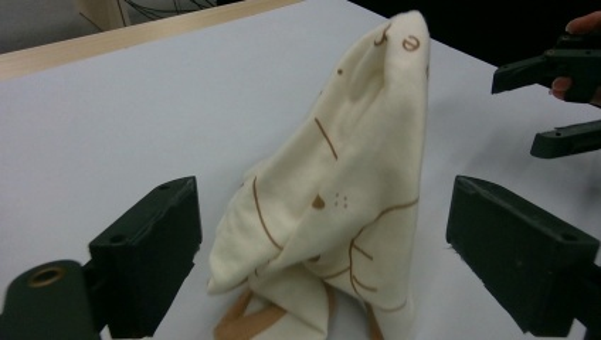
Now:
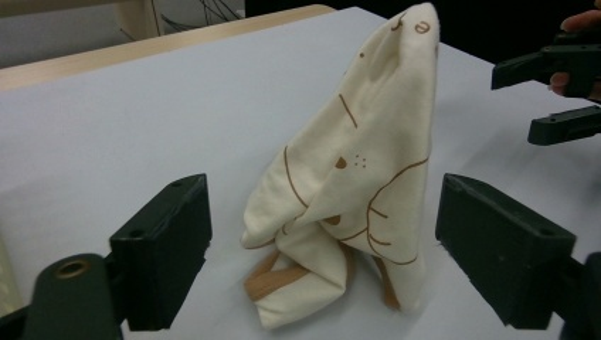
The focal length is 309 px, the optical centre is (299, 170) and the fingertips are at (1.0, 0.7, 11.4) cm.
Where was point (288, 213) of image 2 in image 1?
[260, 257]
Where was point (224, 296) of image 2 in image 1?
out of view
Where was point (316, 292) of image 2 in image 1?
[294, 337]
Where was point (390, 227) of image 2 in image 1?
[376, 271]
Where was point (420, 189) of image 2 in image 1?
[409, 232]
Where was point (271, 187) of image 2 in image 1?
[239, 226]
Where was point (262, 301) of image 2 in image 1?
out of view
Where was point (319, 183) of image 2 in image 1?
[295, 221]
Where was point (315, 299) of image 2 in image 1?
out of view
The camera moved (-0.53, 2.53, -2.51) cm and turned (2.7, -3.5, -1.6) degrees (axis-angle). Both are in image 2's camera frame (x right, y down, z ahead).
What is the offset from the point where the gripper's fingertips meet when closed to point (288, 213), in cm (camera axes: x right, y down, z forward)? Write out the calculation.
In image 1: (260, 257)
Lens distortion: small
Corrected for the turn = (260, 257) rotated by (-2.7, 3.5, 1.6) degrees = (276, 271)
Parallax in y = 271 - 213 = 58 px
Pixels from centre = 271 - 170 = 101 px
Depth = (focal length * move down - pixels from centre * move ahead) / parallax = (309 * 2.53 - 101 * (-2.51)) / 58 = (781.77 - (-253.51)) / 58 = 1035.28 / 58 = 17.8 cm
Right of the camera = (x - centre x) * depth / focal length = (288 - 299) * 17.8 / 309 = -0.6 cm
Down from the camera = (y - centre y) * depth / focal length = (213 - 170) * 17.8 / 309 = 2.5 cm
Offset = (right, down, depth) - fingertips = (-0.6, 2.5, 17.8) - (1.0, 0.7, 11.4) = (-1.6, 1.8, 6.4) cm
Between the fingers? no
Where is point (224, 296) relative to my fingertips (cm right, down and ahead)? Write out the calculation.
In image 1: out of view, so can't triangulate
Estimated depth ~ 19.5 cm
Right of the camera = (x - centre x) * depth / focal length = (224 - 299) * 19.5 / 309 = -4.7 cm
Down from the camera = (y - centre y) * depth / focal length = (296 - 170) * 19.5 / 309 = 8.0 cm
Offset = (right, down, depth) - fingertips = (-4.7, 8.0, 19.5) - (1.0, 0.7, 11.4) = (-5.7, 7.3, 8.1) cm
Between the fingers? no
